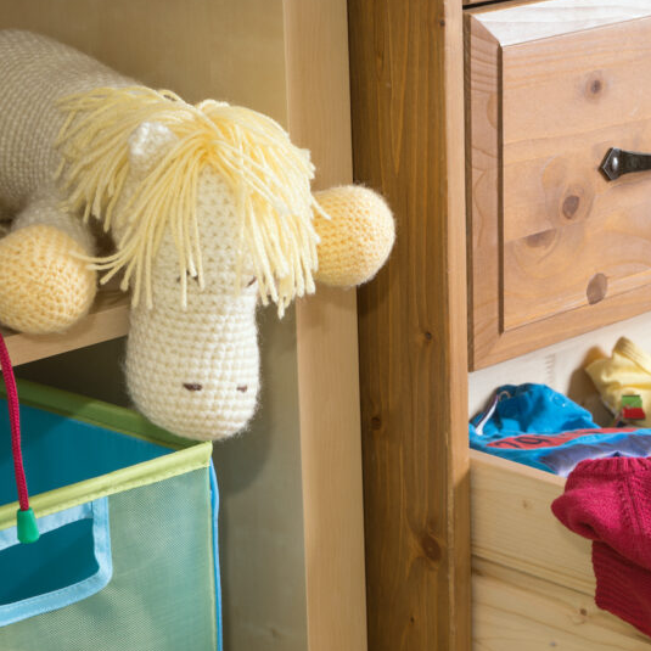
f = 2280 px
Prompt: What's the depth of the crocheted horse toy located at x=152, y=207 in this frame in m?
Response: 1.58 m

Prompt: What's the depth of the yellow yarn mane located at x=177, y=189 in this frame in m?
Response: 1.57 m

Prompt: What's the depth of point x=595, y=366 in this frame in m?
Response: 2.10 m

Prompt: What's the depth of point x=618, y=494 in this frame in m?
Response: 1.65 m

Prompt: What's the depth of point x=464, y=590 in this frame in m?
Response: 1.81 m

